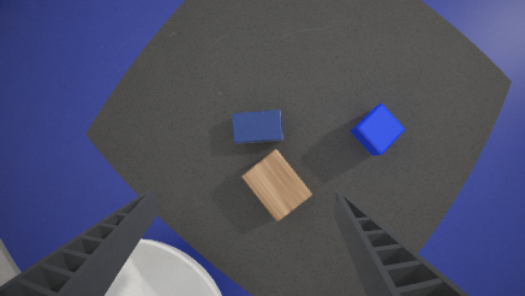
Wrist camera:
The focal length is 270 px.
to get to the block at pixel (x=257, y=126), which way does the gripper go and how far on each axis
No need to be exact. Say it as you would aloud. right: zero centimetres, up: one centimetre, forward: eleven centimetres
up or down, end-effector frame, gripper line to the spot at (x=429, y=9), how far
No need to be exact. Say it as you would aloud. up: twelve centimetres
Along the tool's pointing axis, how far past the tip is the block at pixel (x=276, y=185)? No need to be exact. Say it as you would aloud. eight centimetres
Estimate how far from the lens the cube at pixel (x=377, y=130) is. No need to be exact. Say it as you would aloud. nineteen centimetres
what correction lines the end effector up with the cube at pixel (x=377, y=130)? horizontal and vertical
No need to be exact. Say it as you would aloud. right: nine centimetres, up: one centimetre
How far left/right must the TCP travel to sit in line with the spot at (x=463, y=152)? No need to be exact. Say it as you would aloud. right: eighteen centimetres
need to line the fingers up with the block at pixel (x=276, y=185), which way, left or right? right
